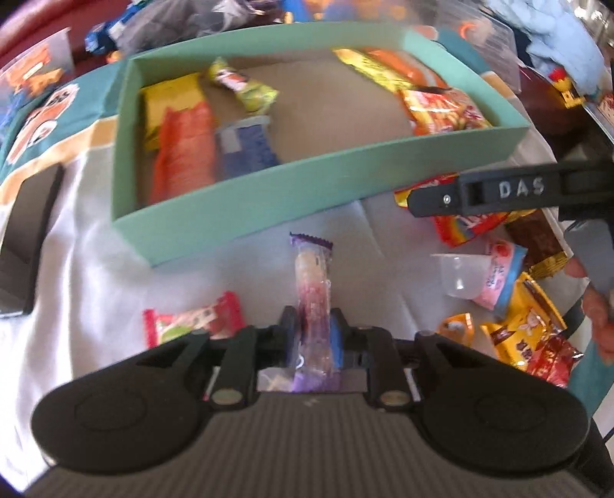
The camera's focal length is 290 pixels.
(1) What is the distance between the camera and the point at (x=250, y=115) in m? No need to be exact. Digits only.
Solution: 0.24
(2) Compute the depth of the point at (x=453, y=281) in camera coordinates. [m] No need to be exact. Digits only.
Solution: 0.18
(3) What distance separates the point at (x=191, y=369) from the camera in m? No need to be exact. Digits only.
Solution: 0.07
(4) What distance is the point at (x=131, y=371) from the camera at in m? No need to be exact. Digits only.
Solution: 0.06
